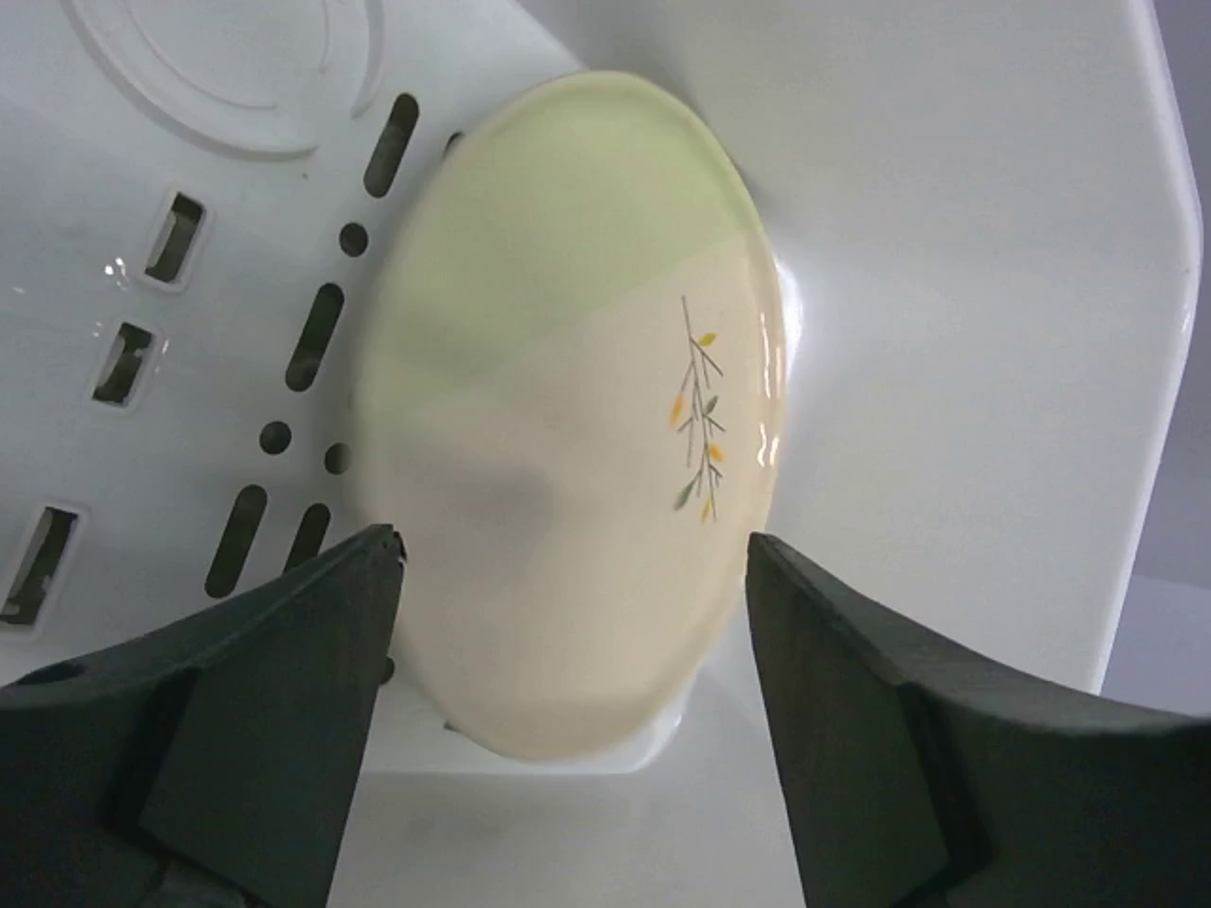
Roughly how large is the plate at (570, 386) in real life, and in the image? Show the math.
Actual span ≈ 21.6 cm
Edge pixels: (567, 78), (567, 757)
Span in pixels = 757 − 78 = 679 px
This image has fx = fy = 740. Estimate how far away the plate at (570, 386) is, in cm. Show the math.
Depth = focal length × actual span ÷ span in pixels = 740 × 21.6 ÷ 679 = 23.5 cm
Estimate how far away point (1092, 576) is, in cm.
25.0
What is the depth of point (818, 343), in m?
0.338
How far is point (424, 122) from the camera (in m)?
0.208
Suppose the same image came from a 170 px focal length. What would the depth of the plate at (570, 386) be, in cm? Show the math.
Depth = focal length × actual span ÷ span in pixels = 170 × 21.6 ÷ 679 = 5.4 cm
